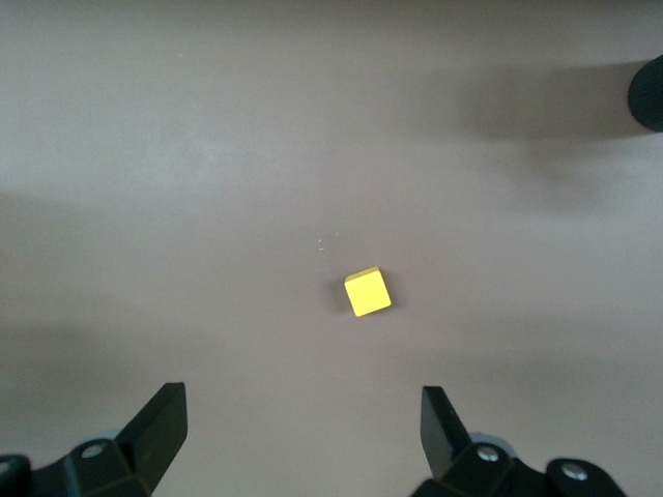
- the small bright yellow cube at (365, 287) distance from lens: 53.4 centimeters
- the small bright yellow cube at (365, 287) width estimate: 5.0 centimeters
